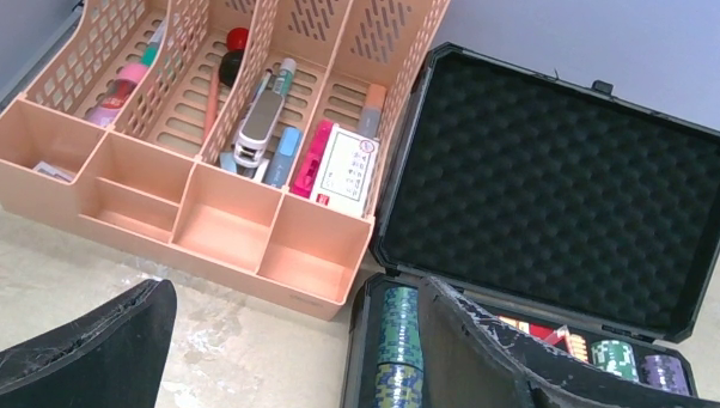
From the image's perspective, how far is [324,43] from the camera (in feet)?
2.050

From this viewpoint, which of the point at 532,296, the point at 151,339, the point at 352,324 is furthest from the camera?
the point at 532,296

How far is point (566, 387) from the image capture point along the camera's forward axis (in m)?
0.076

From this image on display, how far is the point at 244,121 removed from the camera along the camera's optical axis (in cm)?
54.8

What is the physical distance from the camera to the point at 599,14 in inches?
22.83

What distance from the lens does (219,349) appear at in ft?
1.446

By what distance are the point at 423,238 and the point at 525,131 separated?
139 millimetres

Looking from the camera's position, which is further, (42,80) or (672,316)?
(672,316)

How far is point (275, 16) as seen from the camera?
59.3 centimetres

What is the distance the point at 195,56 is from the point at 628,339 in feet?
1.833

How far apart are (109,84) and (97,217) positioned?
177 mm

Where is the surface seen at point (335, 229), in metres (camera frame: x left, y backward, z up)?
(0.023, -0.466, -0.023)

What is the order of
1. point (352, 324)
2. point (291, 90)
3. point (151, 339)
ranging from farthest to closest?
point (291, 90), point (352, 324), point (151, 339)

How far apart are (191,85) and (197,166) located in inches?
7.56

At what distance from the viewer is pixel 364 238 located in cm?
45.5

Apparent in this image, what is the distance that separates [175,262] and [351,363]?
0.592ft

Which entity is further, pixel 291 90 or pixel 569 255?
pixel 291 90

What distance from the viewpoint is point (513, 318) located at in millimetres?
486

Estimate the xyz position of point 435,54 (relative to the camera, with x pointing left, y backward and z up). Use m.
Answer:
(-0.066, -0.464, 0.133)

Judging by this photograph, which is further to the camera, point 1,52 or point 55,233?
point 1,52

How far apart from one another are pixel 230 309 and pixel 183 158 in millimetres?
143

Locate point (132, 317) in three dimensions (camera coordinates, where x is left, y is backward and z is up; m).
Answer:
(0.050, -0.110, -0.025)

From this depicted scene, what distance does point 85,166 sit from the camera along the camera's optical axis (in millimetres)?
399
